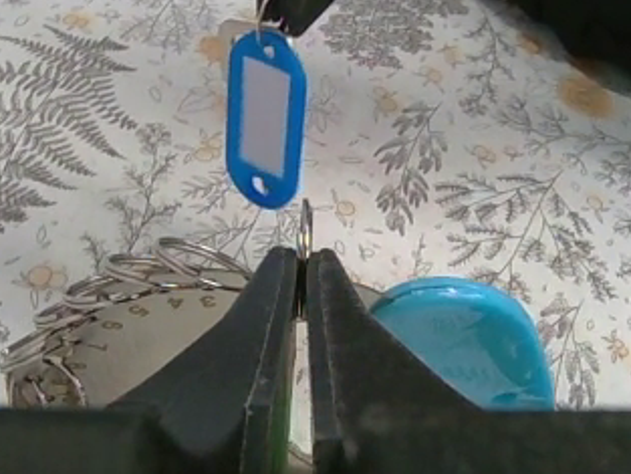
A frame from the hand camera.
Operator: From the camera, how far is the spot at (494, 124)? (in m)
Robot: Roughly 0.464 metres.
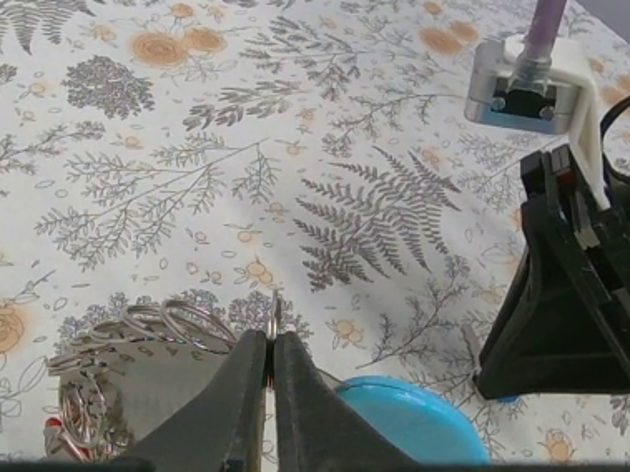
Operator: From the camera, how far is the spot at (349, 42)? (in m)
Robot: Roughly 0.549 metres.
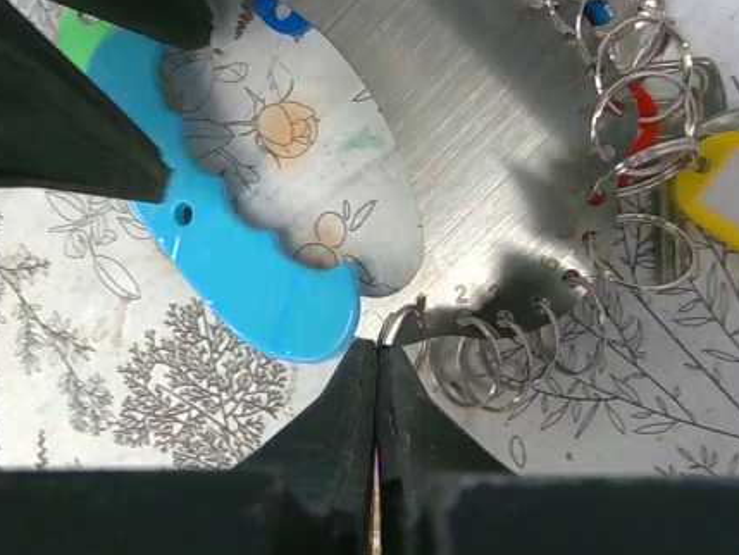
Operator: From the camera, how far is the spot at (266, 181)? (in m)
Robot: Roughly 0.189 metres.
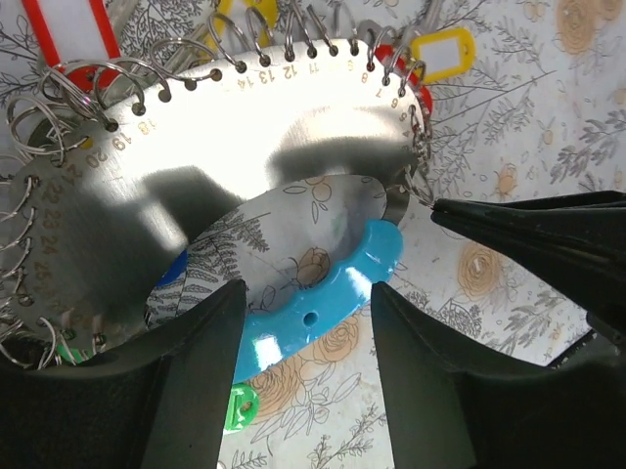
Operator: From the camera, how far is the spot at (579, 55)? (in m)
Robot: Roughly 0.248 metres.
